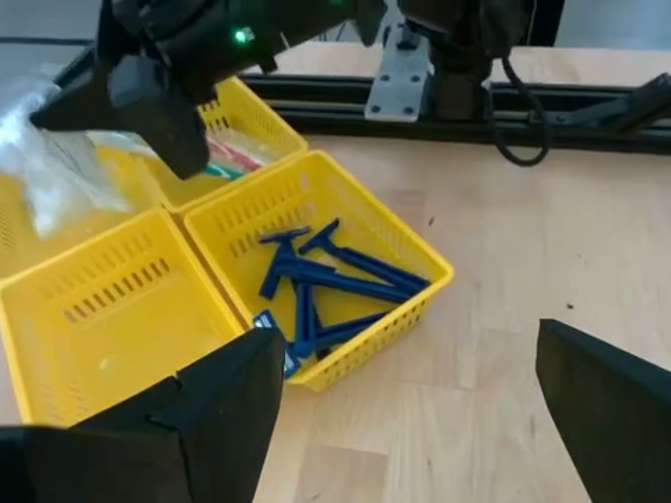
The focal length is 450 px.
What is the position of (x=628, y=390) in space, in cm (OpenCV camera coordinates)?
(4.8, 2.3, 7.0)

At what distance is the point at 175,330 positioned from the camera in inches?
12.66

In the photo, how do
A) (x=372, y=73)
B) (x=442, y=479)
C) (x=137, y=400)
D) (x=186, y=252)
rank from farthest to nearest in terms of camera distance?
(x=372, y=73) > (x=186, y=252) > (x=442, y=479) > (x=137, y=400)

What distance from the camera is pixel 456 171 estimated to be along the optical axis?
0.387 m

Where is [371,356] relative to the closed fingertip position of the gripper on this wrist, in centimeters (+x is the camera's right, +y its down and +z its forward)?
(0.5, 4.7, 18.0)

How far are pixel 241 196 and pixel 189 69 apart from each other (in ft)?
0.310

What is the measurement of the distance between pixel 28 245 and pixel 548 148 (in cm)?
42.8

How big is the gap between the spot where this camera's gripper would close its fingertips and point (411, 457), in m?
0.172

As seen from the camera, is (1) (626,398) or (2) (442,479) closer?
(1) (626,398)

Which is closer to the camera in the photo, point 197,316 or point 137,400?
point 137,400

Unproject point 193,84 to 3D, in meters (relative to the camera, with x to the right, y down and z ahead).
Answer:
(-0.080, -0.095, 0.263)

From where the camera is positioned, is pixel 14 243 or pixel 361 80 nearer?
pixel 14 243

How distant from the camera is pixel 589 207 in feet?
1.124

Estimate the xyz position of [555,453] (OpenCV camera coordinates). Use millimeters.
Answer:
(121, 112, 239)

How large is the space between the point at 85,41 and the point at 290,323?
2.882 meters

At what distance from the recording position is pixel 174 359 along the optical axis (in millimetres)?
308

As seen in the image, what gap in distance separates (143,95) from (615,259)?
31.3cm

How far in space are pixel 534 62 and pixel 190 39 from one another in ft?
1.240

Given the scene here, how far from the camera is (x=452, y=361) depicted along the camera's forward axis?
28.1 cm

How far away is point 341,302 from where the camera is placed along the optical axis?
31.7 centimetres

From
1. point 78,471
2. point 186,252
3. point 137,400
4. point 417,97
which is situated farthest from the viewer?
point 417,97

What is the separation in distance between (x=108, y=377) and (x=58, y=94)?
0.178 metres

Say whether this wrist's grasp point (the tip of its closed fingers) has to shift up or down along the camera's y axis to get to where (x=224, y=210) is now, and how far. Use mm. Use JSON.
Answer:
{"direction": "up", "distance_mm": 49}

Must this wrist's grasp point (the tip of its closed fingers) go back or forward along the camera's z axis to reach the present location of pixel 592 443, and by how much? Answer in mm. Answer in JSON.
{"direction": "back", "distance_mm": 28}

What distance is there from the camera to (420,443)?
254 mm

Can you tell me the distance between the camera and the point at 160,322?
32.7 centimetres

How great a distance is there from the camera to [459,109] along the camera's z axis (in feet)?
1.286
